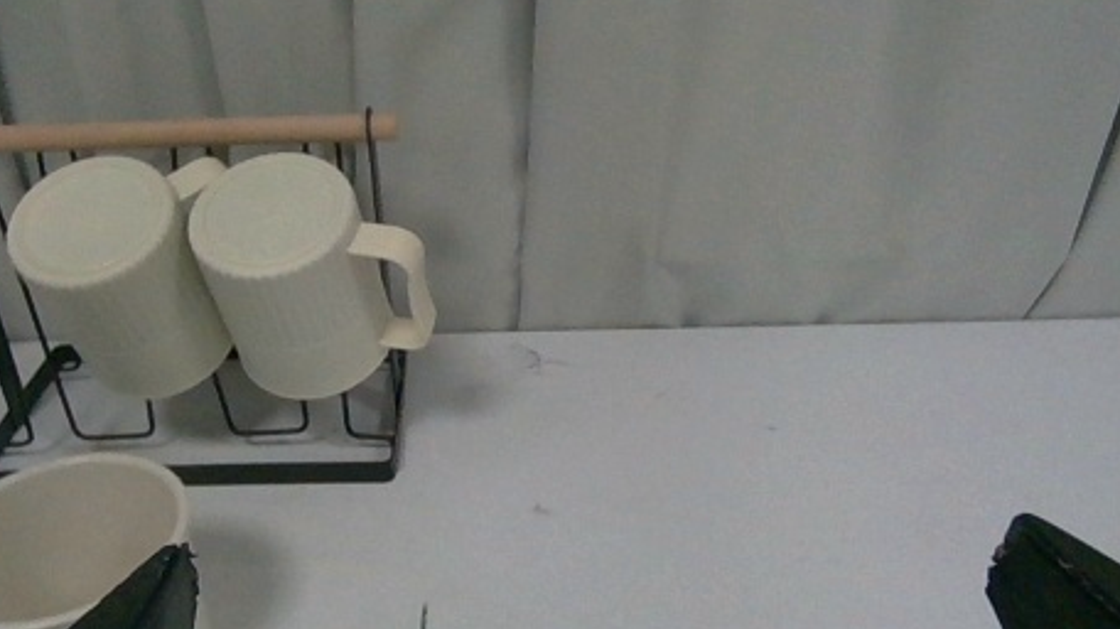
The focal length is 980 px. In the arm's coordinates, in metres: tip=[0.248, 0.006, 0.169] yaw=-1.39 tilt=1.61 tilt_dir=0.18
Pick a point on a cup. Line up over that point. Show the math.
Cup: pixel (52, 544)
Where the gripper would land: below the image
Offset right in the image ≈ -0.195 m
Offset up in the image ≈ 0.246 m
Image right, in the arm's axes = (cos(yaw), sin(yaw)) = (cos(-1.39), sin(-1.39)) = (0.180, -0.984)
Image up, in the arm's axes = (-sin(yaw), cos(yaw)) = (0.984, 0.180)
Move = offset right · image right + offset up · image up = -0.195 · (0.180, -0.984) + 0.246 · (0.984, 0.180) = (0.207, 0.236) m
Goal = tip + move = (0.248, 0.006) + (0.207, 0.236) = (0.455, 0.242) m
Length of the move = √(0.207² + 0.236²) = 0.314 m
Already lined up (within 0.02 m)? 0.314 ≥ 0.02, so no
